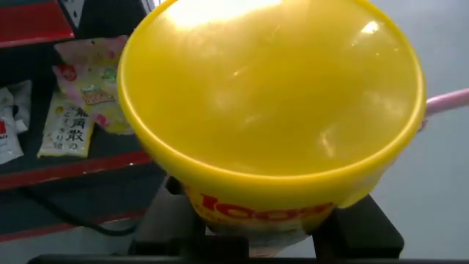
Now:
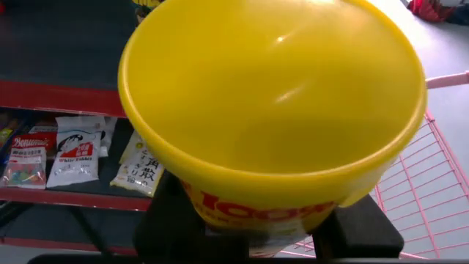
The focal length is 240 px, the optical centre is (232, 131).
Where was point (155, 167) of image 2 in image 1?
[82, 127]
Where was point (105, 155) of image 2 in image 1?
[25, 129]
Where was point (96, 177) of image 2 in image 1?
[20, 154]
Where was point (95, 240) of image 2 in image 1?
[67, 219]
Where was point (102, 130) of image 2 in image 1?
[13, 105]
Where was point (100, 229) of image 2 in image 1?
[68, 208]
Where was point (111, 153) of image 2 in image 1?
[31, 126]
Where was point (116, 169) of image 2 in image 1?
[40, 139]
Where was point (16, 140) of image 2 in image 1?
out of view
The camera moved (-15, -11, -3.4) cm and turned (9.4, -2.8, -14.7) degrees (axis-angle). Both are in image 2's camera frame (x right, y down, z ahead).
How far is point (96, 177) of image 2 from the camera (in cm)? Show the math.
Same point in image 1: (20, 154)
Lens distortion: small
Corrected for the turn = (20, 154) rotated by (-9.4, 2.8, 14.7) degrees = (34, 140)
Shift in x = 34 − 96 = -62 px
Pixels from centre = 34 − 232 = -198 px
Depth = (focal length × move right − pixels from centre × move ahead) / shift = (240 × (-15) − (-198) × (-3.4)) / (-62) = (-3600 − 673.2) / (-62) = -4273.2 / (-62) = 68.9 cm
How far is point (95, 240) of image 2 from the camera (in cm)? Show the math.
Same point in image 1: (67, 219)
Lens distortion: small
Corrected for the turn = (67, 219) rotated by (-9.4, 2.8, 14.7) degrees = (52, 216)
Shift in x = 52 − 95 = -43 px
Pixels from centre = 52 − 232 = -180 px
Depth = (focal length × move right − pixels from centre × move ahead) / shift = (240 × (-15) − (-180) × (-3.4)) / (-43) = (-3600 − 612) / (-43) = -4212 / (-43) = 98.0 cm
